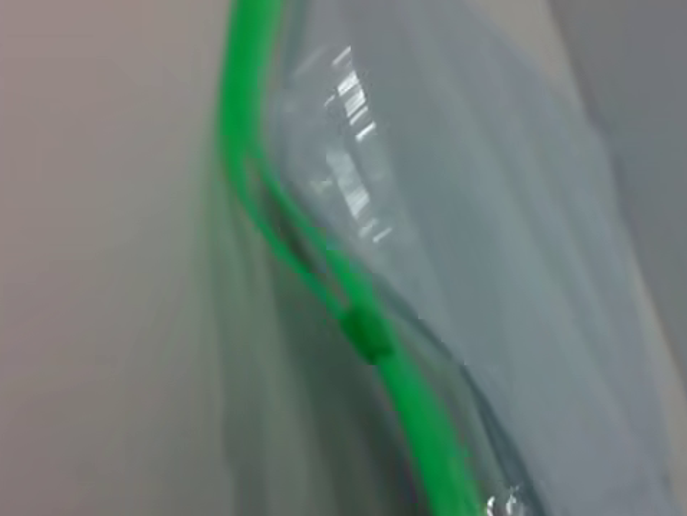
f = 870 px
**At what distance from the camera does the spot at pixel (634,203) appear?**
17 in

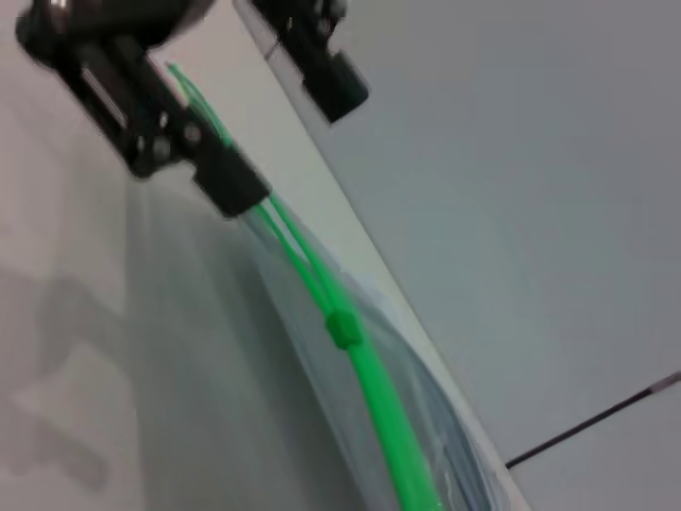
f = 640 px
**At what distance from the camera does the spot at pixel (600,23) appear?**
16 in

